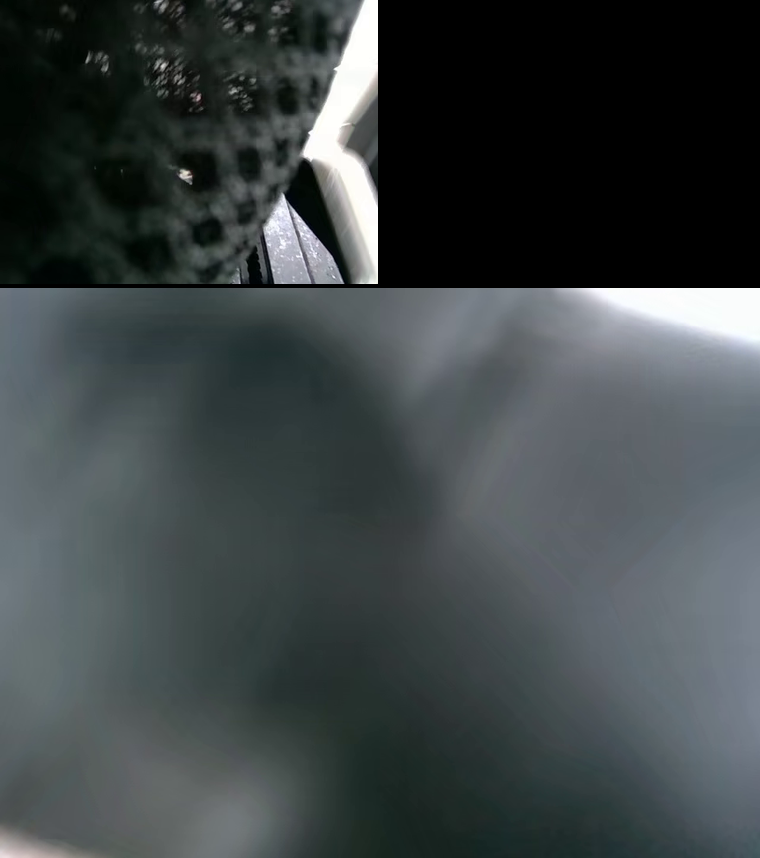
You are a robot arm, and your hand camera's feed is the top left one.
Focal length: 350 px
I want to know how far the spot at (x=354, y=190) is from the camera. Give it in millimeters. Maybe 85 millimeters.
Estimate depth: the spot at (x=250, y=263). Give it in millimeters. 68 millimeters.
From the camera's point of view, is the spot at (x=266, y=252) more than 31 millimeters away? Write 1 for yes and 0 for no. 1
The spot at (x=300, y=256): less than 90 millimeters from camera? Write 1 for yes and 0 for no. 1
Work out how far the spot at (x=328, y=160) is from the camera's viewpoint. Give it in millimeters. Depth: 89 millimeters.
